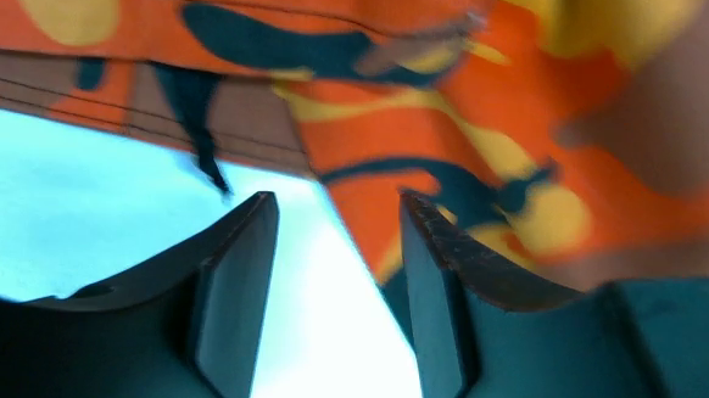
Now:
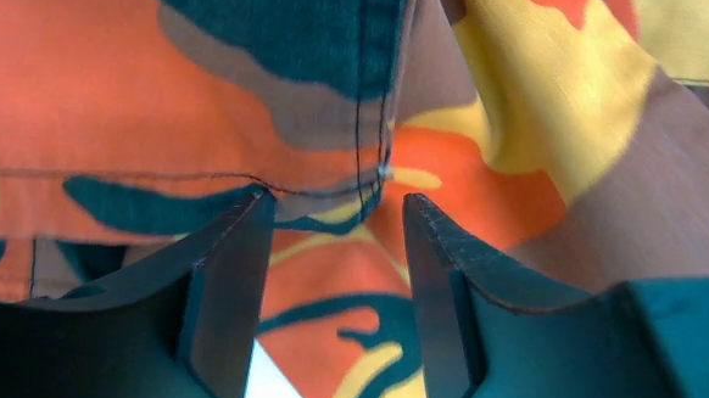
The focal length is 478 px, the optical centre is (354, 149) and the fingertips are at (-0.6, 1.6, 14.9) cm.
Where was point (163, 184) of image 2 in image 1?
[277, 17]
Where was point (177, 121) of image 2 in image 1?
out of view
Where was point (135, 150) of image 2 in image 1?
out of view
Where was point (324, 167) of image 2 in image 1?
[437, 2]
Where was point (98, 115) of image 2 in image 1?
out of view
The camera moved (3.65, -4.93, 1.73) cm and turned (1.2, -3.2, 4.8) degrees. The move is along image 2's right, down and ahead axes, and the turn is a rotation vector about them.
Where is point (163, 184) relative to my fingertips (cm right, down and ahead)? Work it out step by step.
Match in image 1: (277, 17)
Lens distortion: small
With the camera's turn undone = (277, 17) rotated by (-1.2, 3.2, -4.8) degrees = (294, 34)
Disparity in y = 34 − 184 = -150 px
Pixels from centre = 34 − 149 = -115 px
Depth = (focal length × move down − pixels from centre × move ahead) ÷ disparity = (478 × (-4.93) − (-115) × 1.73) ÷ (-150) = (-2356.54 − (-198.95)) ÷ (-150) = -2157.59 ÷ (-150) = 14.4 cm
Right of the camera = (x − centre x) × depth ÷ focal length = (163 − 354) × 14.4 ÷ 478 = -5.8 cm
Down from the camera = (y − centre y) × depth ÷ focal length = (184 − 149) × 14.4 ÷ 478 = 1.1 cm
From the fingertips = (right, down, depth) − fingertips = (-5.8, 1.1, 14.4) − (-0.6, 1.6, 14.9) = (-5.2, -0.5, -0.5) cm
Between the fingers? no
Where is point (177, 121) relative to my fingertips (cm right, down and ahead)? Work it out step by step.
Match in image 1: out of view, so can't triangulate
Estimated depth ≈ 13.2 cm
Right of the camera = (x − centre x) × depth ÷ focal length = (177 − 354) × 13.2 ÷ 478 = -4.9 cm
Down from the camera = (y − centre y) × depth ÷ focal length = (121 − 149) × 13.2 ÷ 478 = -0.8 cm
From the fingertips = (right, down, depth) − fingertips = (-4.9, -0.8, 13.2) − (-0.6, 1.6, 14.9) = (-4.3, -2.4, -1.7) cm
Between the fingers? no
